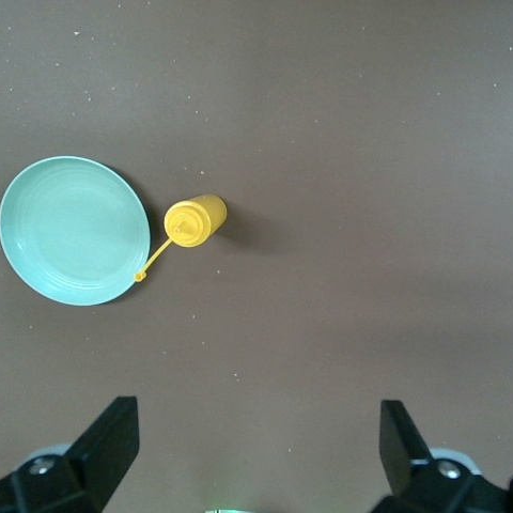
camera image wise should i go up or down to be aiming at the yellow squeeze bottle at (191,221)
up

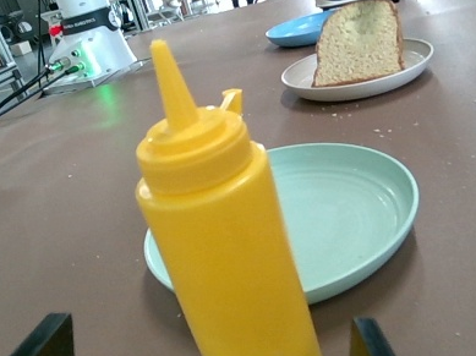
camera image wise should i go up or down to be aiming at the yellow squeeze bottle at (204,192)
up

